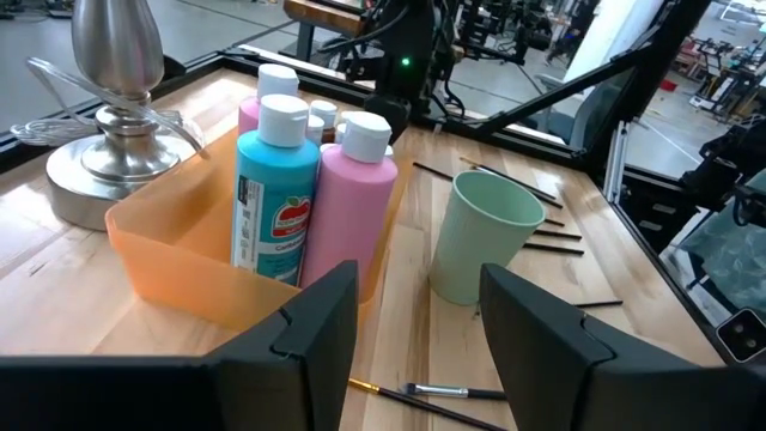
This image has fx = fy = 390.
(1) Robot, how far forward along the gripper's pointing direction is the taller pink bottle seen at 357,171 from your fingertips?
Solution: roughly 12.8 cm
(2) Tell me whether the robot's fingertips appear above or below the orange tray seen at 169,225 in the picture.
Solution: below
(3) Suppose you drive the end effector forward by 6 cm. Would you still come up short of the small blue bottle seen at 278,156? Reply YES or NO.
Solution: YES
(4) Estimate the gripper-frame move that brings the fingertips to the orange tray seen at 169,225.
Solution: left 19.2 cm, down 6.0 cm, forward 20.5 cm
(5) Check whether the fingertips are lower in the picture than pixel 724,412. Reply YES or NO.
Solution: NO
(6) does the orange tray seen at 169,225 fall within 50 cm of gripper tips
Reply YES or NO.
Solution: YES
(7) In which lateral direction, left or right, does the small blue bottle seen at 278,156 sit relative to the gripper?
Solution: left
